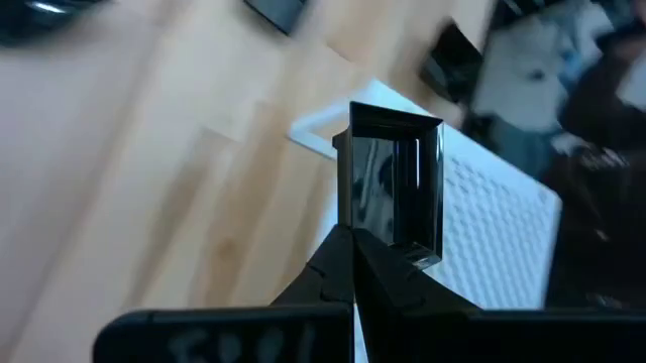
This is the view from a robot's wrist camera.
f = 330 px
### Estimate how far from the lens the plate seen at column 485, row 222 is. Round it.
approximately 25 centimeters

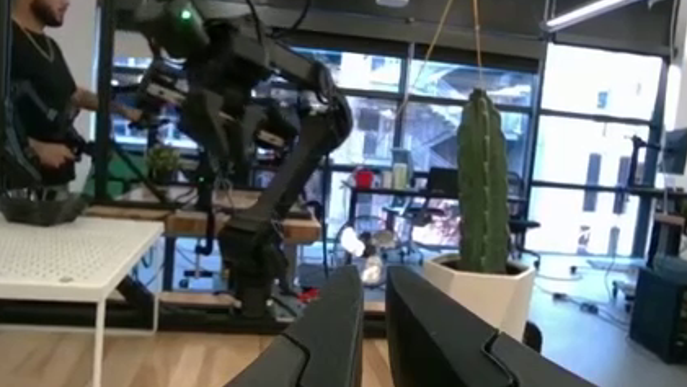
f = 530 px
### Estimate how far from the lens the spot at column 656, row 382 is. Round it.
approximately 282 centimeters

